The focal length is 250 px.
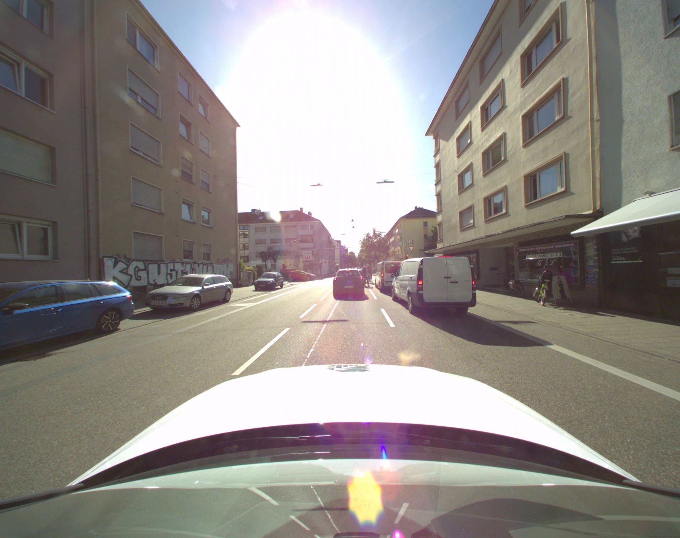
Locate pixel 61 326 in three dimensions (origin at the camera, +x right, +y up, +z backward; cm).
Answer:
(-654, -134, -587)

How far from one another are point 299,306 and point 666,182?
11554mm

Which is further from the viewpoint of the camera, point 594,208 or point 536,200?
point 536,200

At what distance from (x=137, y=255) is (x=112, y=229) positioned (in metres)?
1.84

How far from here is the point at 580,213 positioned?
8917 mm

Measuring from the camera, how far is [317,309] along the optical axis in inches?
380

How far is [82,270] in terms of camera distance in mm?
10434

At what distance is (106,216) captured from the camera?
11574mm

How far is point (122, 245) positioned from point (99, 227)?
1348 millimetres

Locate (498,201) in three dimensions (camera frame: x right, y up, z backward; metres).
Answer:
(8.94, 3.78, -14.83)

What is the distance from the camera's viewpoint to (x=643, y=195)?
6.95 m

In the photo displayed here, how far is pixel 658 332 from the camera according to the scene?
5.45m

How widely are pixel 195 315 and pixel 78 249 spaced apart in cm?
581

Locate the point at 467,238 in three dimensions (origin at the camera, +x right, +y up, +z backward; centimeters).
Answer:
(867, 201, -1800)

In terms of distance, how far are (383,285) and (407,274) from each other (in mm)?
6350

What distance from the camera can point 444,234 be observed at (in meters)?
22.7

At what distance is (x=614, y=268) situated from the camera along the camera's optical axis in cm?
775

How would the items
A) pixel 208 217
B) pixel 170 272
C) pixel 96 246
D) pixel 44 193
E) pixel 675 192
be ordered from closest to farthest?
pixel 675 192 < pixel 44 193 < pixel 96 246 < pixel 170 272 < pixel 208 217

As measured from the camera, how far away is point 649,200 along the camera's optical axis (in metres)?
6.32

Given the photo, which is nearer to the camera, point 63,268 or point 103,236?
point 63,268

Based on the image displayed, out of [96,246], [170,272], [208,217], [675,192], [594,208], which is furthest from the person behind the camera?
[208,217]

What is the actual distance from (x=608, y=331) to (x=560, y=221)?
4.79m
